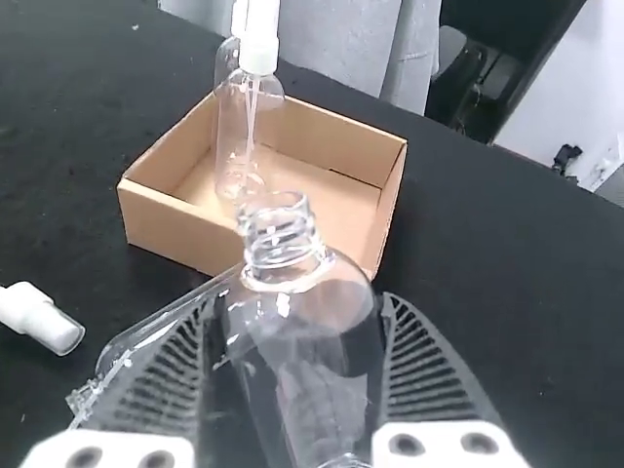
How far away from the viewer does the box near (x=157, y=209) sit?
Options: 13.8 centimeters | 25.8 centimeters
25.8 centimeters
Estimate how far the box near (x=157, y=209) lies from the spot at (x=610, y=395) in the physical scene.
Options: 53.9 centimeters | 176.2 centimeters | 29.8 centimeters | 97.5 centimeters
29.8 centimeters
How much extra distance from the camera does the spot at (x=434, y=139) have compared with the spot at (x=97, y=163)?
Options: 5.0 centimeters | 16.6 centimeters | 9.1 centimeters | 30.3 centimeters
9.1 centimeters
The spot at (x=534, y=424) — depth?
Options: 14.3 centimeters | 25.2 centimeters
25.2 centimeters
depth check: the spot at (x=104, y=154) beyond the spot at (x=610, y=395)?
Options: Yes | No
Yes
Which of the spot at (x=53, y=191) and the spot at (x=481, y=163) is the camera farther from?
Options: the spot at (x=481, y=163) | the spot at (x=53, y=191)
the spot at (x=481, y=163)
